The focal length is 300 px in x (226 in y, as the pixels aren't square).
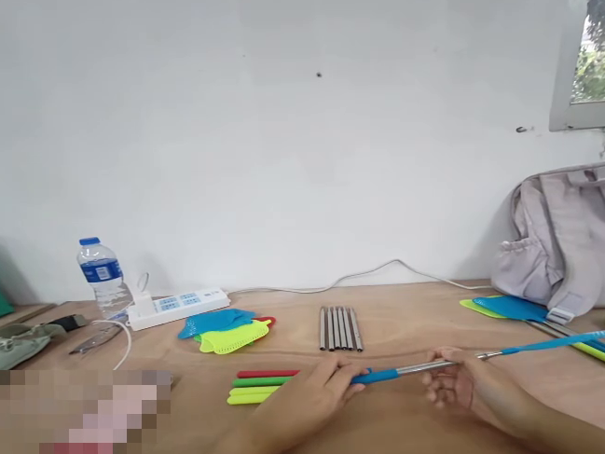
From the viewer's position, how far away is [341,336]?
0.475m

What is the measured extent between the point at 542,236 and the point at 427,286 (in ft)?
0.883

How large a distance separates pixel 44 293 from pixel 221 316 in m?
0.549

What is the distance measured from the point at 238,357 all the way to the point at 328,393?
0.757ft

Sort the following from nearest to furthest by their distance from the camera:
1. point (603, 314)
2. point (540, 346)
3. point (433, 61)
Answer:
point (540, 346) → point (603, 314) → point (433, 61)

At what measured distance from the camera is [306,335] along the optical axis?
1.603 ft

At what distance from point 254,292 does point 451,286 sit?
0.478 m

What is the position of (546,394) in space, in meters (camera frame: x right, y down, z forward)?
(0.287, 0.259, 0.306)

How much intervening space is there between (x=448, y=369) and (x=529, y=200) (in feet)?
1.703

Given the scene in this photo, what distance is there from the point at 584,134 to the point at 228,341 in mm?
900

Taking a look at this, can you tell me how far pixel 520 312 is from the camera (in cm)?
50.2

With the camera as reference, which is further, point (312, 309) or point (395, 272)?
point (395, 272)

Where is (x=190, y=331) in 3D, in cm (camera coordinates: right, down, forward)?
(-20.9, 26.0, 54.5)

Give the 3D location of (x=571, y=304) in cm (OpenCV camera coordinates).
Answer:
(44.7, 16.9, 45.3)

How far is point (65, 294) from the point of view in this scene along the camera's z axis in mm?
804

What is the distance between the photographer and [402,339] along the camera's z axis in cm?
45.6

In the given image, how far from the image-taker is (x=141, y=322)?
0.585 metres

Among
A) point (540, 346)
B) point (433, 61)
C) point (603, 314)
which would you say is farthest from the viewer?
point (433, 61)

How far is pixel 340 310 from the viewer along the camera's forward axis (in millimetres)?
582

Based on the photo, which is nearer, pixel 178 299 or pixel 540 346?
pixel 540 346

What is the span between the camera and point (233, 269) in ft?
2.442

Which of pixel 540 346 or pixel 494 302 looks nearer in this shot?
pixel 540 346

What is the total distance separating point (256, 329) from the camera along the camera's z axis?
51.4cm
